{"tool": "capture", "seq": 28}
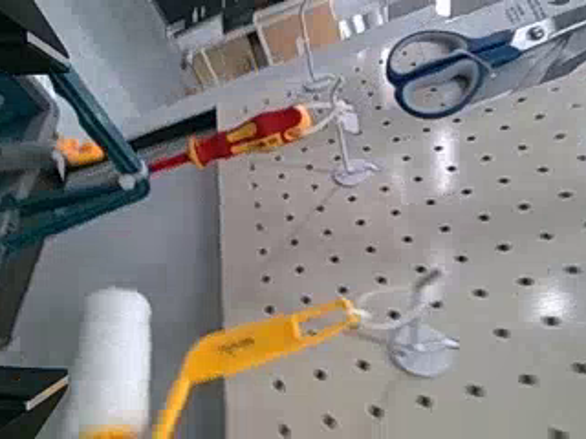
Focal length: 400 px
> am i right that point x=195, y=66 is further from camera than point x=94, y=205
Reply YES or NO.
YES
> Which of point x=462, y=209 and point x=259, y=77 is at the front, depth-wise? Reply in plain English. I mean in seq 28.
In the comparison between point x=462, y=209 and point x=259, y=77, the closer to the camera is point x=462, y=209.
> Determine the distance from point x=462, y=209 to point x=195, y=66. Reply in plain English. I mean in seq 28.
The actual distance between point x=462, y=209 and point x=195, y=66 is close to 184.9 in.
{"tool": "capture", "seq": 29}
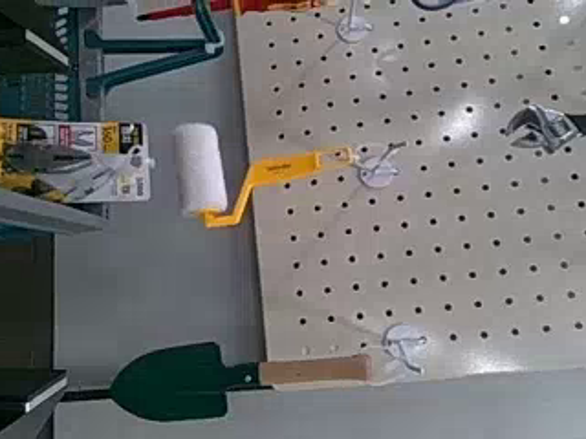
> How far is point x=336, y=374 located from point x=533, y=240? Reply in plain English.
Point x=336, y=374 and point x=533, y=240 sit about 9.9 in from each other.
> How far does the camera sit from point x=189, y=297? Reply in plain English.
The depth of point x=189, y=297 is 17.4 in.
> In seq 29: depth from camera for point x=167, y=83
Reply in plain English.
From where the picture was taken, point x=167, y=83 is about 19.7 in away.
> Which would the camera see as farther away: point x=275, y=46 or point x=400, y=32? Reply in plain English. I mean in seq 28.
For point x=275, y=46 versus point x=400, y=32, the deeper object is point x=275, y=46.
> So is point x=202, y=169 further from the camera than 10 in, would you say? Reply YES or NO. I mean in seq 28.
YES
